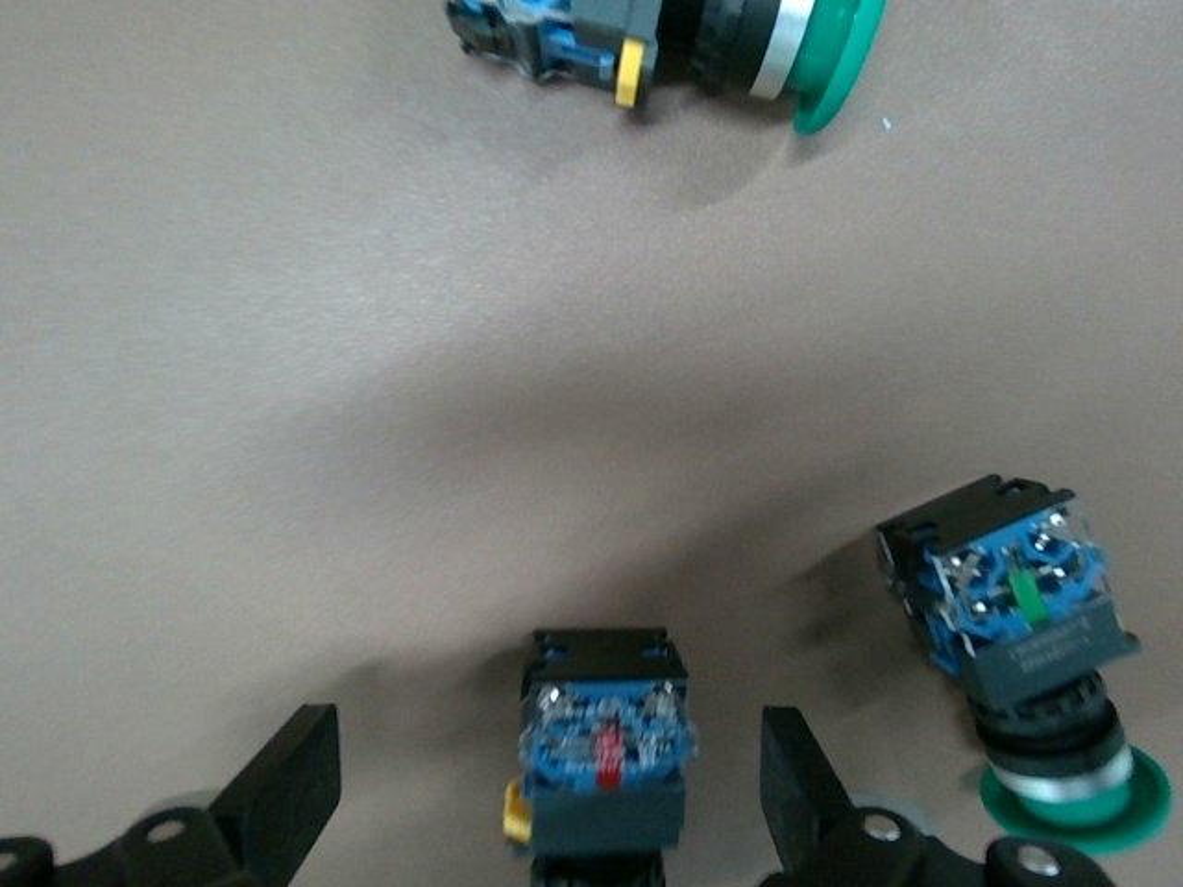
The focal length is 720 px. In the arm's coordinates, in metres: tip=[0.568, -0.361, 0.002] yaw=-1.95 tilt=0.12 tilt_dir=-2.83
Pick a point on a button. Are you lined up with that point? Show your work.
Button: at (609, 740)
Where the gripper would land: (552, 722)
Offset right in the picture ≈ 0.012 m
Offset up in the picture ≈ 0.004 m
Picture right, in the arm's axes = (cos(yaw), sin(yaw)) = (cos(-1.95), sin(-1.95)) = (-0.370, -0.929)
Picture up, in the arm's axes = (-sin(yaw), cos(yaw)) = (0.929, -0.370)
Move = offset right × picture right + offset up × picture up = 0.012 × (-0.370, -0.929) + 0.004 × (0.929, -0.370) = (-0.001, -0.013) m
New position = tip + move = (0.568, -0.361) + (-0.001, -0.013) = (0.567, -0.374) m
Length of the move = √((-0.001)² + (-0.013)²) = 0.013 m
Lined up (within 0.02 m)? 0.013 < 0.02, so yes
